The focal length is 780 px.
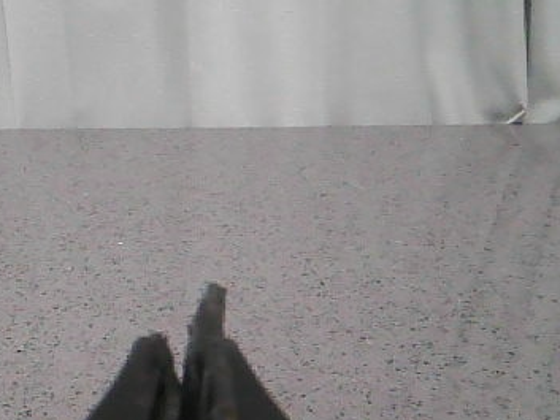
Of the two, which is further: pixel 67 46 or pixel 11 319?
pixel 67 46

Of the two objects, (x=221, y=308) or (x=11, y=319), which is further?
(x=11, y=319)

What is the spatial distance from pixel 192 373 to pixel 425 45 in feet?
2.399

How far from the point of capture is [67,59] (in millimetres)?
773

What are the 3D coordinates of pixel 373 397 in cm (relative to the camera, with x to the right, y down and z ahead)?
(4.7, 9.6, 40.6)

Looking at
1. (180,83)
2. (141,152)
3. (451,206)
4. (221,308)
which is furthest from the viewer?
(180,83)

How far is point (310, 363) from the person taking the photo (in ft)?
1.414

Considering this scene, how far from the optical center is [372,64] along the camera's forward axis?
80.9cm

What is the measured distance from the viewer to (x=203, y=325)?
0.408ft

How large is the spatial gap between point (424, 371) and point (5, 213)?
357 mm

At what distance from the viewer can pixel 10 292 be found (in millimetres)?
490

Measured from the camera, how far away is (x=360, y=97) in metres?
0.823

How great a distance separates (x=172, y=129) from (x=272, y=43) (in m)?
0.135

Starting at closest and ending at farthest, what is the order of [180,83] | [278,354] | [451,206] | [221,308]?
[221,308] < [278,354] < [451,206] < [180,83]

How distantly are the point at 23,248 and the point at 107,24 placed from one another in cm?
30.0

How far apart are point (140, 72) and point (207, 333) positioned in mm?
700

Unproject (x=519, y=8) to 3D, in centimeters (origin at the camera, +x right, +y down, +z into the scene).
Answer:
(22.7, -19.3, 78.2)

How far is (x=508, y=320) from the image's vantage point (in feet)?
1.573

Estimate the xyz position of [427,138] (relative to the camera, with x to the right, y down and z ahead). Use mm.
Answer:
(145, -71, 794)

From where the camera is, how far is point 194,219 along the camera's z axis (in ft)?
1.978

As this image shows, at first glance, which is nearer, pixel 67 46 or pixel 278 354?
pixel 278 354

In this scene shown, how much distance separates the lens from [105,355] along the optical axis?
0.429m

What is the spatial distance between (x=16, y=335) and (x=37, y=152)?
0.329 meters
